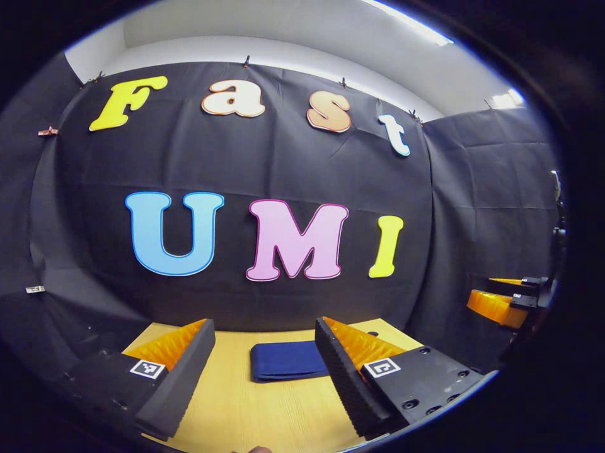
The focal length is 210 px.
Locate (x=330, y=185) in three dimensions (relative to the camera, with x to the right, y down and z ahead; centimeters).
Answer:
(10.8, -17.1, 73.6)

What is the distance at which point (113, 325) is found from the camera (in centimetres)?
42.8

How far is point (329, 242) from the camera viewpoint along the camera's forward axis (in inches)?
28.75

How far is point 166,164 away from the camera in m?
0.52

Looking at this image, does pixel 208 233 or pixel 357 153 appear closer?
pixel 208 233

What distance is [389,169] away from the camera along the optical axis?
855 mm

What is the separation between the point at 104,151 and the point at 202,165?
1.383ft

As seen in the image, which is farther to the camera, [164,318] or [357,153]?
[357,153]

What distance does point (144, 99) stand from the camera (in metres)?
0.45

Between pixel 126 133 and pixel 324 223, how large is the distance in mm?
846

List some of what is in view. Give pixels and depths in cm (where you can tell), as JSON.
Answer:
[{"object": "dark blue jeans", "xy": [284, 361], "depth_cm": 51.3}, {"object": "wooden table", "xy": [251, 415]}]

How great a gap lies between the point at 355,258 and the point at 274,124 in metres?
0.67

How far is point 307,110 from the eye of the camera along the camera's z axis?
738 millimetres

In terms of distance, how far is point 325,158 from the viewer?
2.427 ft

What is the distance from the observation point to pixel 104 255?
444 mm

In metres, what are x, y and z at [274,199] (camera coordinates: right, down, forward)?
(-0.092, -0.104, 0.660)

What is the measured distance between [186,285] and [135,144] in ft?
2.01
